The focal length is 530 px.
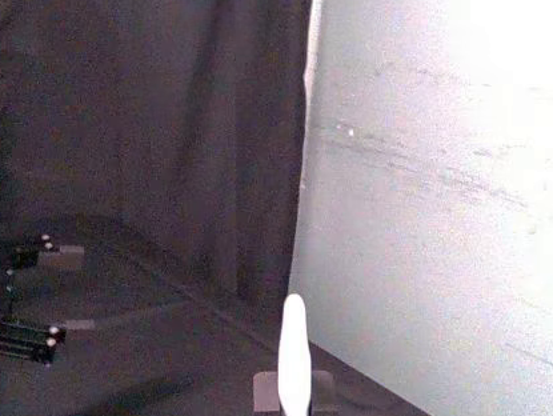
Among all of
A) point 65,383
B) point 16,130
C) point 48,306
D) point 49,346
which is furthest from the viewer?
point 16,130

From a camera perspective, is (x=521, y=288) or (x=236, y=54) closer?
(x=521, y=288)

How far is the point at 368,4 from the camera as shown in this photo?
2.675 ft

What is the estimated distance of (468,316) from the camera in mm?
761

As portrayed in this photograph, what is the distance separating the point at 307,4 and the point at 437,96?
27.8 cm

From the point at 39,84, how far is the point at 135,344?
1.487ft

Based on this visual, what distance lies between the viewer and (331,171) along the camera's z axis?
910mm

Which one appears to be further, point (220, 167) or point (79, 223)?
point (220, 167)

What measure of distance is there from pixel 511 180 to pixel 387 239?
0.215 m

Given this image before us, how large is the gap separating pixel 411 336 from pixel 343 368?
0.347 metres

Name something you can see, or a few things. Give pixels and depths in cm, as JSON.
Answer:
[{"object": "spoon handle", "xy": [293, 383], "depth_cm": 14.5}]

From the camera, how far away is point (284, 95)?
0.883 m

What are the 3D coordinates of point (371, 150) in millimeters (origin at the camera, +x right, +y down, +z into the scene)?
(151, -93, 845)

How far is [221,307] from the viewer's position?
2.017ft

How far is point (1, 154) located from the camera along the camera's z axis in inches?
30.18

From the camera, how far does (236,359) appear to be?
1.692 feet

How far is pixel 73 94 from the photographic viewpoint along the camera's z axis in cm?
79.1

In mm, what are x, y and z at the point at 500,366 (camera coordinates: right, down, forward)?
(307, 217, 736)
